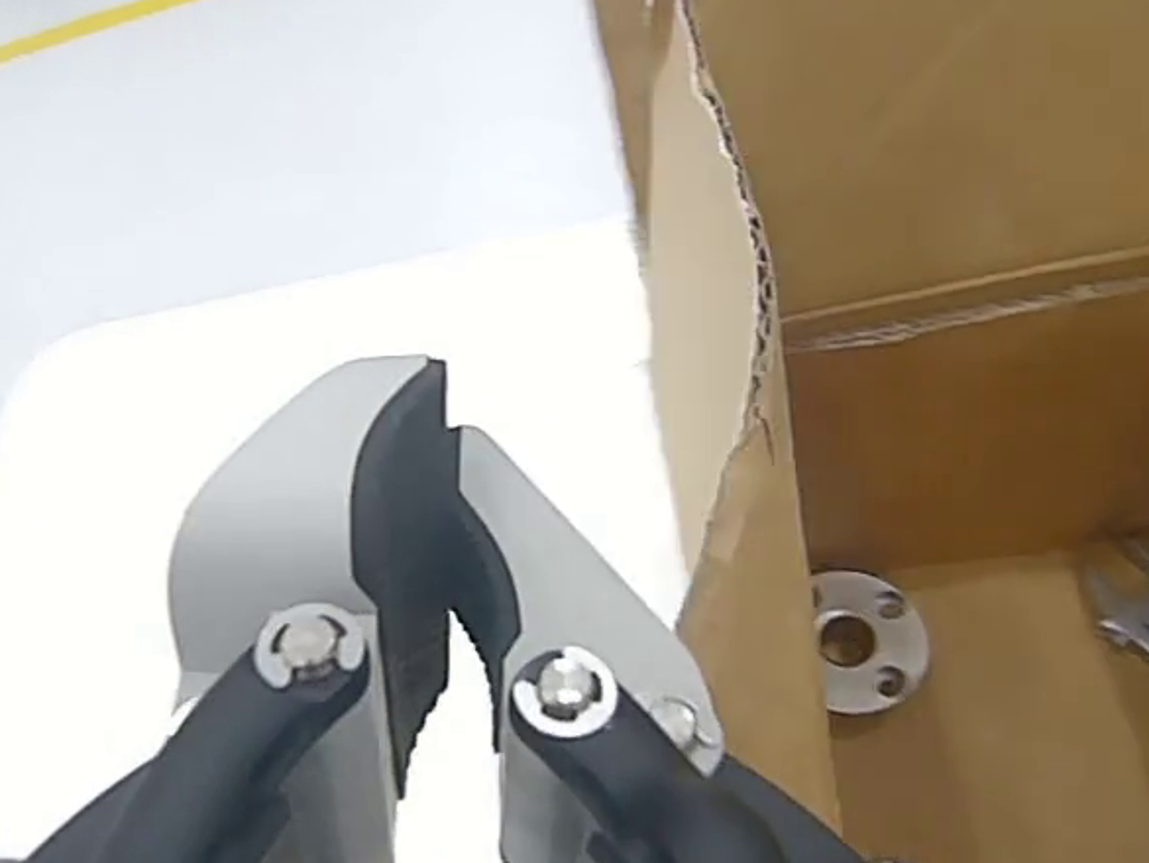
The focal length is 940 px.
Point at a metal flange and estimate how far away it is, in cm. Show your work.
Location: (875, 639)
Endpoints: (866, 573), (880, 712)
Size in the image = sqrt((880 - 866)^2 + (712 - 573)^2) = 140 px
True size: about 5.2 cm
Depth = focal length * true size / size in the image = 940 * 5.2 / 140 = 34.9 cm
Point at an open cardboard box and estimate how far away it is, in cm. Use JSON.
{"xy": [1087, 48], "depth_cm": 22.1}
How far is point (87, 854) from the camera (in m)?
0.078
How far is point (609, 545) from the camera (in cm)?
42.0
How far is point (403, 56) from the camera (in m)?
1.780
